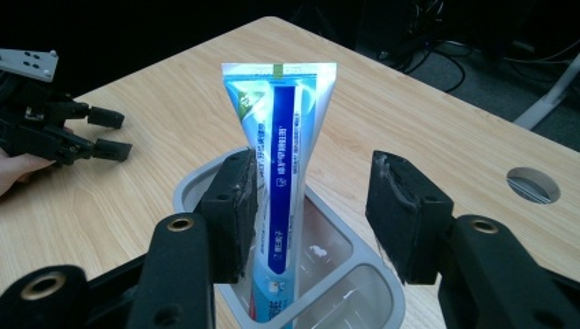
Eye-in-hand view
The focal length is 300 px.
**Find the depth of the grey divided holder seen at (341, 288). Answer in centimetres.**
approximately 16.8 cm

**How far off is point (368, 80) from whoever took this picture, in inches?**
approximately 18.0 in

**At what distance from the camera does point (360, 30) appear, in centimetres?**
approximately 164.5 cm

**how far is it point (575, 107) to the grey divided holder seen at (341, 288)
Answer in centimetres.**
approximately 175.9 cm

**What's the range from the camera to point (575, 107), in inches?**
approximately 52.7 in

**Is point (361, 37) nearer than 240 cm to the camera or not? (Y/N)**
Y

